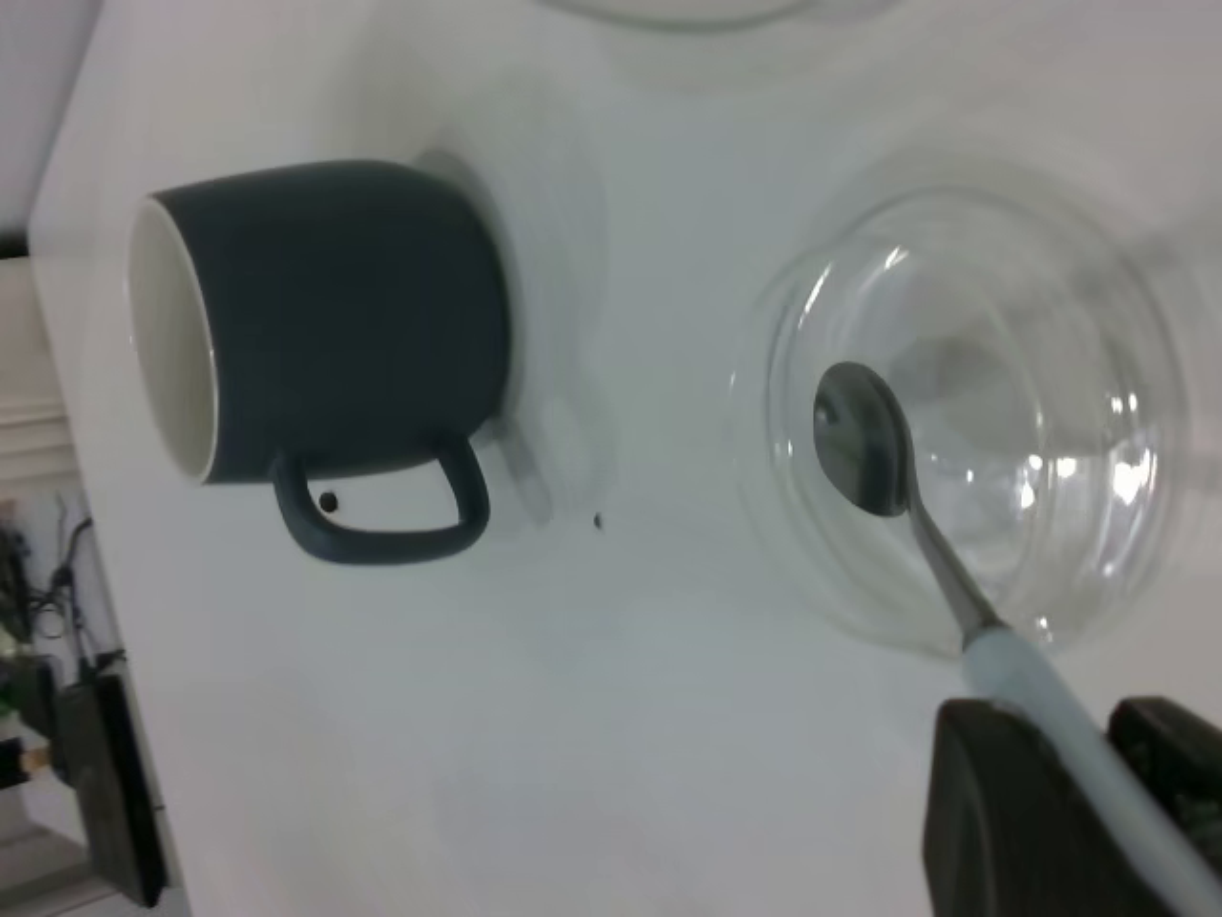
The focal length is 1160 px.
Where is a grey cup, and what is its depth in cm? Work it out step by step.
Pixel: (325, 318)
Opposite edges: (319, 163), (319, 558)
Size in pixels = 558 - 163 = 395 px
Physical size ~ 11.4 cm
Distance = focal length * physical size / size in pixels = 1160 * 11.4 / 395 = 33.5 cm
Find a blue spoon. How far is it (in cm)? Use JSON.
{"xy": [915, 526], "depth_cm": 22.6}
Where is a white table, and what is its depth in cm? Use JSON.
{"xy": [571, 765], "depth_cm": 36.5}
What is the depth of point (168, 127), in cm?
56.2
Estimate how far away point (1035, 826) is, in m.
0.10
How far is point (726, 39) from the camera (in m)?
0.25
